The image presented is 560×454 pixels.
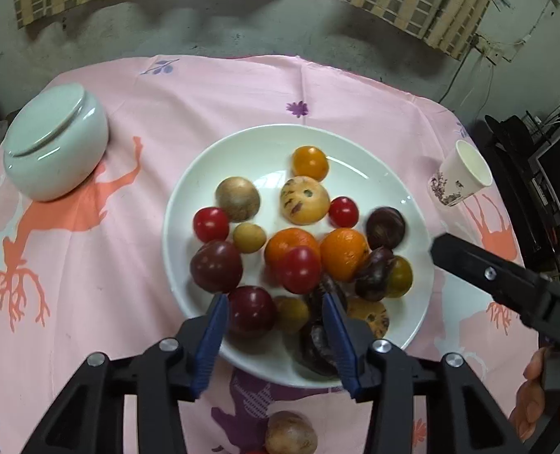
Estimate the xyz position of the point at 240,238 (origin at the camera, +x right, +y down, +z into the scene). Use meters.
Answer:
(-0.032, 0.009, 0.200)

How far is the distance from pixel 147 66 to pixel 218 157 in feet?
0.853

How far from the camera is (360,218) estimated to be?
26.2 centimetres

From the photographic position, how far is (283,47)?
2.343ft

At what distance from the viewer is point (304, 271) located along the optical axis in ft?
0.576

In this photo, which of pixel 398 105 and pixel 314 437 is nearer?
pixel 314 437

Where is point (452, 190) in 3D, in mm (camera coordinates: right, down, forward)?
(229, -49, 276)

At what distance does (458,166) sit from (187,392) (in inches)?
13.29

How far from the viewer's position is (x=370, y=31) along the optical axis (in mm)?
641

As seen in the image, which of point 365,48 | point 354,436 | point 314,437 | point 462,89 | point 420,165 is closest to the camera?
point 314,437

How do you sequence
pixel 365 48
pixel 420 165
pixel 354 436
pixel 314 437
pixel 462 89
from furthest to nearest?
pixel 462 89 > pixel 365 48 > pixel 420 165 > pixel 354 436 > pixel 314 437

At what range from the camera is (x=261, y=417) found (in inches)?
6.33

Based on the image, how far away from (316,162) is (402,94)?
34.5 centimetres

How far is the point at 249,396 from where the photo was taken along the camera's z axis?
6.56 inches

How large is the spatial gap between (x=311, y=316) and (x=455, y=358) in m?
0.125

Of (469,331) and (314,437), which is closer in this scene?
(314,437)

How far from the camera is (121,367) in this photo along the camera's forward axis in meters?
0.064

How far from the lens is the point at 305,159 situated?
24.4 centimetres

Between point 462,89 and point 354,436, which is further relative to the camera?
point 462,89

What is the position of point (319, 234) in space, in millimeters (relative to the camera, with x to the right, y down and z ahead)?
(38, 7, 242)

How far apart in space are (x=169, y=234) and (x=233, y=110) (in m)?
0.185

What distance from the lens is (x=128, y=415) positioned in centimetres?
13.3

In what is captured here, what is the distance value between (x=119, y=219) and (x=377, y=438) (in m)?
0.245
